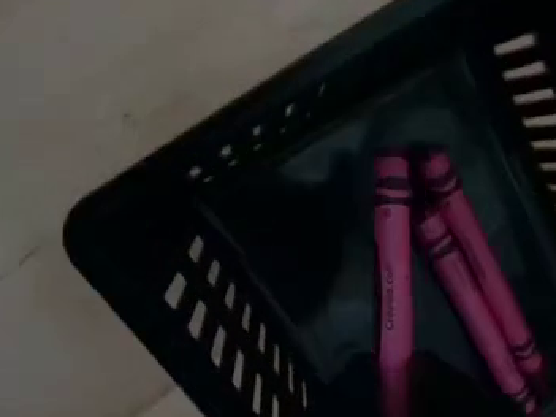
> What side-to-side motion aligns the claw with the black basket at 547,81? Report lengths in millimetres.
Right: 37mm.
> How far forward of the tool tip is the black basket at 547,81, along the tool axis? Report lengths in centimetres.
3.7cm.
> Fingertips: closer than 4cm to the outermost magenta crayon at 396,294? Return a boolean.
True
